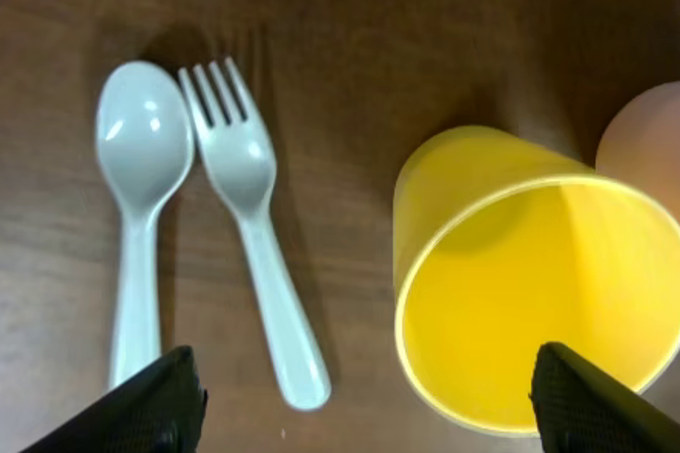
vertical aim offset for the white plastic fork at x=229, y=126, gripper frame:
up 0.6 inches
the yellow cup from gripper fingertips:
3.9 inches
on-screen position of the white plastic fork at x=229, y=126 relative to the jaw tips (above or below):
above
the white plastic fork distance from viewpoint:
7.0 inches
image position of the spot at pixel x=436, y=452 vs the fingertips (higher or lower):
lower
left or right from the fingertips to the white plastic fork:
left
